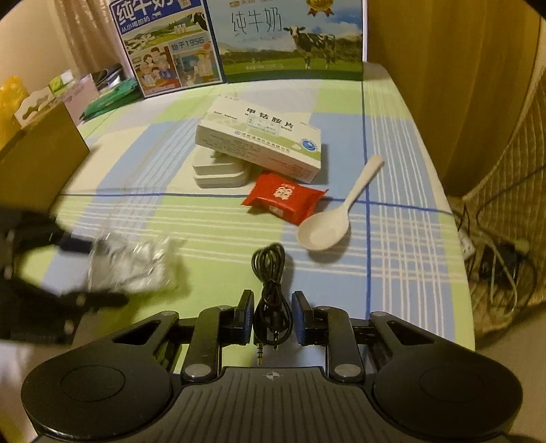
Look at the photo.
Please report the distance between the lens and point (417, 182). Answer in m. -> 0.238 metres
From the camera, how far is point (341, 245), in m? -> 0.209 metres
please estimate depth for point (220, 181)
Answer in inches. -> 10.3 inches
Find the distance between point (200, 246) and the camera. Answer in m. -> 0.230 metres
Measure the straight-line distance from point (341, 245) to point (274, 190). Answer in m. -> 0.078 metres
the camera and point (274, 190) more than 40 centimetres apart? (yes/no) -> No
